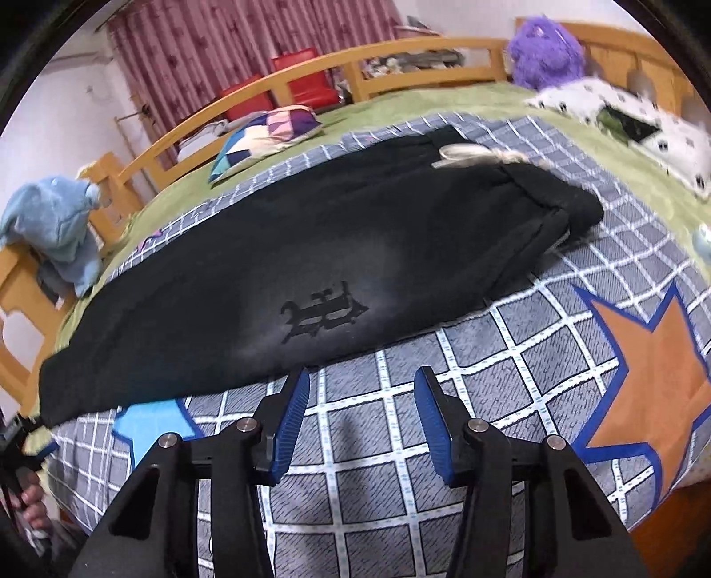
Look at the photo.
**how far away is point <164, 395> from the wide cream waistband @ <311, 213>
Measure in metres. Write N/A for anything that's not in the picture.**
N/A

**Distance of the dark logo from the lens in metres? Write N/A for anything that's not in the picture.**
0.206

**Between point <299, 309> and the white drawstring, which is further from where the shot was taken? Write N/A for anything that's not in the picture.**
white drawstring

**Give the pixel coordinates of a patterned cushion. Write N/A for anything that's not in the picture.**
<266, 134>

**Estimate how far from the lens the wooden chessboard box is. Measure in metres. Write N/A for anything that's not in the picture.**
N/A

**Camera distance of point <270, 391> in metres?**
0.181

